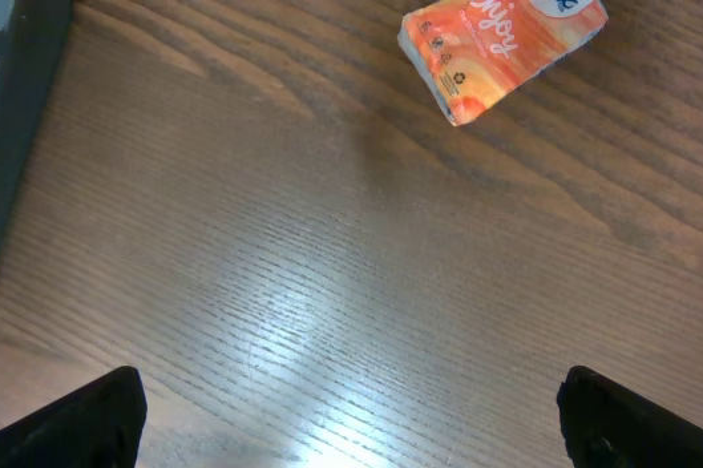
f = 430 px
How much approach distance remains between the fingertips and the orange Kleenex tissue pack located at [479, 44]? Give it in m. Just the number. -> 0.125
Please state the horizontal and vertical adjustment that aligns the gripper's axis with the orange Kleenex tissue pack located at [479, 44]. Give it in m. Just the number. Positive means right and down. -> [+0.055, -0.066]
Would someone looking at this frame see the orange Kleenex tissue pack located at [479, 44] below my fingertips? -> no
